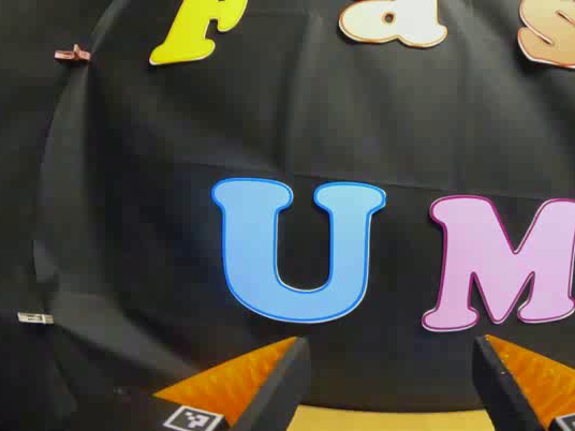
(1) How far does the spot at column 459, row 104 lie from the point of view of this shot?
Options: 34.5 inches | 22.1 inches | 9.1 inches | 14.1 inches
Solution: 22.1 inches
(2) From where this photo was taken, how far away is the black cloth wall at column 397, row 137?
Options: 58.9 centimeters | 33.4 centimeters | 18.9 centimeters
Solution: 58.9 centimeters
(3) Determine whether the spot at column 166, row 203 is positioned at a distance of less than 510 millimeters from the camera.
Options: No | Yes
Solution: No
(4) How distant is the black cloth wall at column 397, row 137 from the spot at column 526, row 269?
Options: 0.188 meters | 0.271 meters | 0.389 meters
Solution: 0.389 meters
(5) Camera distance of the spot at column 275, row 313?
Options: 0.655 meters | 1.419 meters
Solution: 0.655 meters
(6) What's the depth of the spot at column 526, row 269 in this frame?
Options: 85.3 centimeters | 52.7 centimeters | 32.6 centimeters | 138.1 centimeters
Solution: 52.7 centimeters
